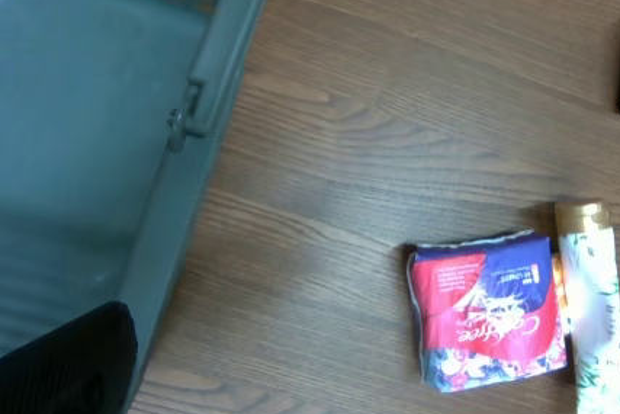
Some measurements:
Is the gold cap seen at (582, 217) to your left, gripper-wise? -> No
How far does the hand have to reach forward to get level with the gold cap seen at (582, 217) in metres? Just the number. -> 0.303
